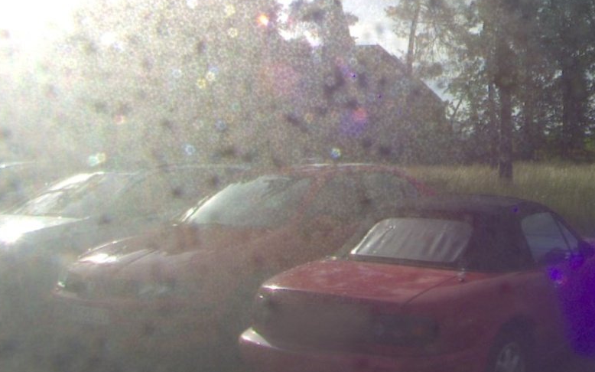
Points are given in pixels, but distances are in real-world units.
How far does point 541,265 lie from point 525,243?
0.22m

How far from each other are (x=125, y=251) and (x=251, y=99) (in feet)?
35.3

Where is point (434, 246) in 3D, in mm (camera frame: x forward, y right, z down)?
(5888, 1084, 465)

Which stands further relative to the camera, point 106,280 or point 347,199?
point 347,199

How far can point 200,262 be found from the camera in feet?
18.9

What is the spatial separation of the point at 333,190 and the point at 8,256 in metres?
2.82

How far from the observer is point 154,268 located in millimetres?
5812

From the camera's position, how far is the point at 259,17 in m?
15.4

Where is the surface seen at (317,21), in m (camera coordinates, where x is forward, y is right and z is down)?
(15.69, 0.43, -3.28)

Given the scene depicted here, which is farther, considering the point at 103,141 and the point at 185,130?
the point at 103,141

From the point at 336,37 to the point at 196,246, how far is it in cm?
1120

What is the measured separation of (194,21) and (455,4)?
155ft

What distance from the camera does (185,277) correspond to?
562 centimetres

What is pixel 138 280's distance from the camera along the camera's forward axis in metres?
5.68

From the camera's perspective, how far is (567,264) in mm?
4970

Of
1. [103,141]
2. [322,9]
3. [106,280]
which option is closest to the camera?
[106,280]

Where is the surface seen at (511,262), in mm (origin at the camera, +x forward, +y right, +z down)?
(4468, 1298, 460)

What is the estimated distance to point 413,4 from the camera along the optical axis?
56.1 metres

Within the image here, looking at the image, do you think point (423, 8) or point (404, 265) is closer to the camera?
point (404, 265)

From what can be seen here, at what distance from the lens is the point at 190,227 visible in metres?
6.71

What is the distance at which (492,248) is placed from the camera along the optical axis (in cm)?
453

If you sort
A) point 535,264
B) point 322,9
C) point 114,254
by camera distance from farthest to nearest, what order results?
1. point 322,9
2. point 114,254
3. point 535,264

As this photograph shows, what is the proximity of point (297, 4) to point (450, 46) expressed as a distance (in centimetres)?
4472
